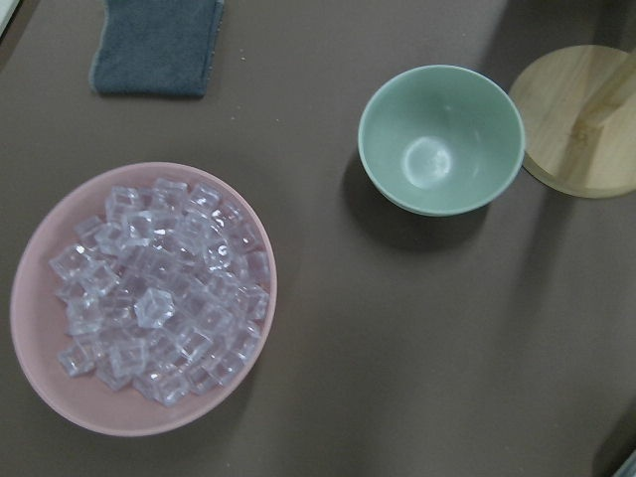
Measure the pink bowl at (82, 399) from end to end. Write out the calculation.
Real size ≈ 19.5 cm
Opposite edges: (144, 163), (144, 434)
Size in pixels = 434 − 163 = 271 px
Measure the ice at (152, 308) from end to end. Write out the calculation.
Real size ≈ 3.1 cm
Opposite edges: (134, 308), (174, 308)
Size in pixels = 174 − 134 = 40 px
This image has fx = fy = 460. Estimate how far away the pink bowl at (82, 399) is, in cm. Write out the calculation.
Depth = focal length × real size / size in pixels = 460 × 19.5 / 271 = 33.1 cm
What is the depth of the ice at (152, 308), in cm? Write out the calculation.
Depth = focal length × real size / size in pixels = 460 × 3.1 / 40 = 35.6 cm
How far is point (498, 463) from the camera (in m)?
0.36
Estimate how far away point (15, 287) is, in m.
0.35
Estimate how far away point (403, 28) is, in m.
0.47
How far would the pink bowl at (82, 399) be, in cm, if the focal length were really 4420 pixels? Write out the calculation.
Depth = focal length × real size / size in pixels = 4420 × 19.5 / 271 = 318.0 cm
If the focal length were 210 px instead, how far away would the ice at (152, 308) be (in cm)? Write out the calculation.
Depth = focal length × real size / size in pixels = 210 × 3.1 / 40 = 16.3 cm
